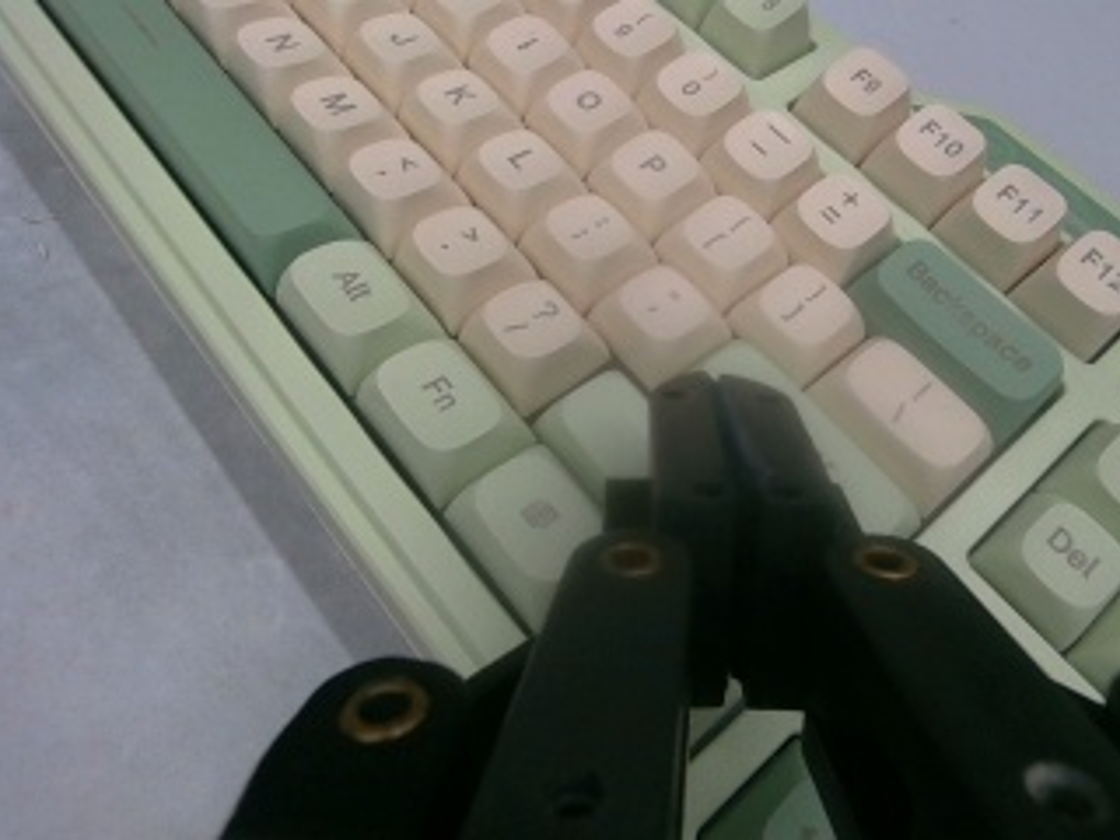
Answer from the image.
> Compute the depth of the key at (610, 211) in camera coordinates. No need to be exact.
Looks like 5 inches.
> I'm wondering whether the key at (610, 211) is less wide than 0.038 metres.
yes
